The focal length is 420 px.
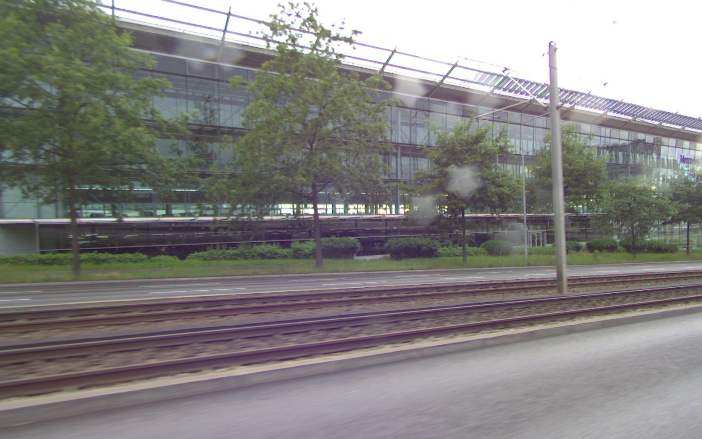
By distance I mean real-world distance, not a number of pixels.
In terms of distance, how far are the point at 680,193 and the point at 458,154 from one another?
126 ft

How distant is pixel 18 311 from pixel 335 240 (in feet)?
81.5

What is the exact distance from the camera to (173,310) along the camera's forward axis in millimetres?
8046

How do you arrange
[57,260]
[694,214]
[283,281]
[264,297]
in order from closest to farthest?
[264,297] < [283,281] < [57,260] < [694,214]

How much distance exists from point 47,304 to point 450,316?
868 centimetres

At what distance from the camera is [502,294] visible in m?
11.5

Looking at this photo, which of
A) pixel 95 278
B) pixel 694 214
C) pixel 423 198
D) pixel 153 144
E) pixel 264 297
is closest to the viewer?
pixel 264 297

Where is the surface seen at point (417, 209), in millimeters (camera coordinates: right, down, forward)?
(4714, -631, 29740)

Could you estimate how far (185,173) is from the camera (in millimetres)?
21774

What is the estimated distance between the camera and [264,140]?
812 inches

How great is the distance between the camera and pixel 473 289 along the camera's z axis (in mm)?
12360

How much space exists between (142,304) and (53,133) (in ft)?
32.6

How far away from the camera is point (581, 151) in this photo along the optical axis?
34.6m

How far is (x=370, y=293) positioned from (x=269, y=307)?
3.78 metres

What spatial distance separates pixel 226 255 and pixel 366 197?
10.8 metres

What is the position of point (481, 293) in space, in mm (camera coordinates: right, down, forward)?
(3729, 2024, 12001)

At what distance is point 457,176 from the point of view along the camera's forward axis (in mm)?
30557

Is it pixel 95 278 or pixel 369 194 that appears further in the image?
pixel 369 194

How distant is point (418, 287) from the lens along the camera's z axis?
13087 mm

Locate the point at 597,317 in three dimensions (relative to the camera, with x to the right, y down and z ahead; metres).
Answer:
(4.34, 1.66, 7.38)

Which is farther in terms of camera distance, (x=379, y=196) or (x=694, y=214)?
(x=694, y=214)

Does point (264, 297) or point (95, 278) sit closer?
point (264, 297)

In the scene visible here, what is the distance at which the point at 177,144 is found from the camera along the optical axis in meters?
19.3
